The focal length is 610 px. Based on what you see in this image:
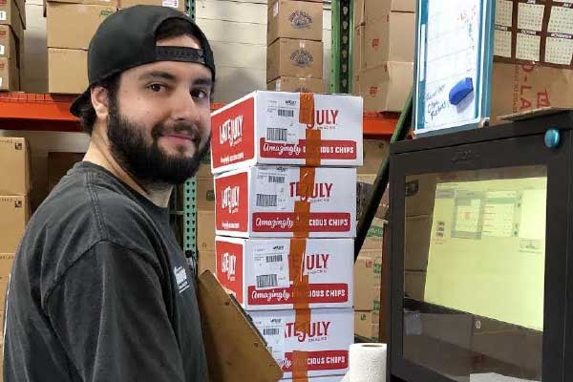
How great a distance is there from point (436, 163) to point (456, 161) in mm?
56

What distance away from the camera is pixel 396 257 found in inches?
48.0

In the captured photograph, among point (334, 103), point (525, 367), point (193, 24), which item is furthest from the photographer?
point (334, 103)

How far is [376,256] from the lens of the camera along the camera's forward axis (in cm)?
317

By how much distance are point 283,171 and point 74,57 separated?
135 centimetres

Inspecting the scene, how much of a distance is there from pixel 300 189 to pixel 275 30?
1.60 meters

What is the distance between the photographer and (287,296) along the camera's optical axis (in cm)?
229

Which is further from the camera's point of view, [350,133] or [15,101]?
[15,101]

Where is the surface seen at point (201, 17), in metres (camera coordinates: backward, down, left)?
(-4.09, -1.16, 0.57)

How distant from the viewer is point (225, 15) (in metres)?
4.15

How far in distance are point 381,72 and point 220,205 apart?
4.31 feet

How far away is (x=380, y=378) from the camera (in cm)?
132

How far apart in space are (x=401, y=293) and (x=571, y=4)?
62cm

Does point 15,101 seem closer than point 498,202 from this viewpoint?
No

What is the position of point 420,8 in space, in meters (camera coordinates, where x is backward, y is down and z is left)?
(-1.24, -0.37, -0.27)

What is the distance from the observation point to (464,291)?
3.66ft

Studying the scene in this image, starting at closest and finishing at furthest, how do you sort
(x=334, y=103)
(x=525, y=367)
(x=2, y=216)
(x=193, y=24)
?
(x=525, y=367) < (x=193, y=24) < (x=334, y=103) < (x=2, y=216)

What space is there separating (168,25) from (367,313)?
237 cm

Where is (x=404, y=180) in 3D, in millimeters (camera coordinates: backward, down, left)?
(-1195, -20, -232)

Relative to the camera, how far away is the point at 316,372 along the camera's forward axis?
2.33 m

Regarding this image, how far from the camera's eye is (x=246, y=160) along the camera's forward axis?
2.32 m

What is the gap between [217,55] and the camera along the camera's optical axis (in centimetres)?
412

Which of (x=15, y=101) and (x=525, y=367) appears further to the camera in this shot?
(x=15, y=101)
